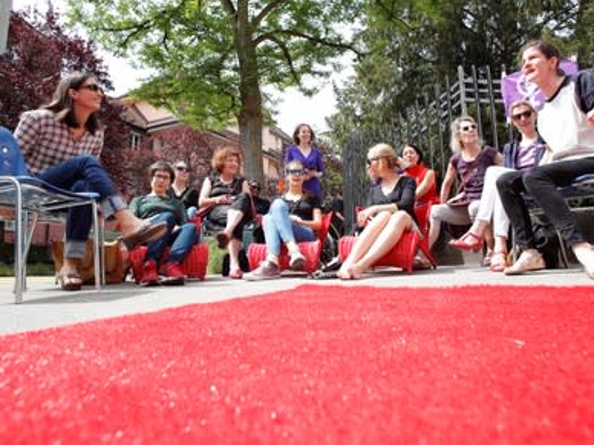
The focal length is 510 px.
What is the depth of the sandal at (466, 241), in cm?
350.8
